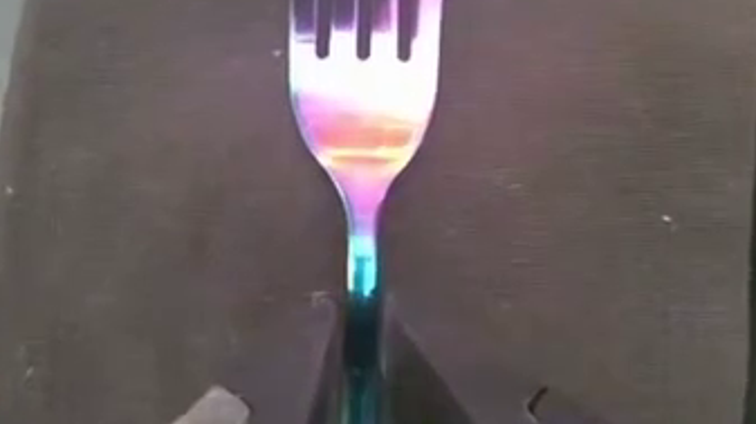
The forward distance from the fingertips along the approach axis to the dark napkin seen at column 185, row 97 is 16 millimetres.
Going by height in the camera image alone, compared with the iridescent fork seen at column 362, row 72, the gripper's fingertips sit lower.
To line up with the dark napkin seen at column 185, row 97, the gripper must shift left.
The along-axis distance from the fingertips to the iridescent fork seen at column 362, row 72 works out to 19 millimetres.
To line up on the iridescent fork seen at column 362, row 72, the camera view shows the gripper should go up.
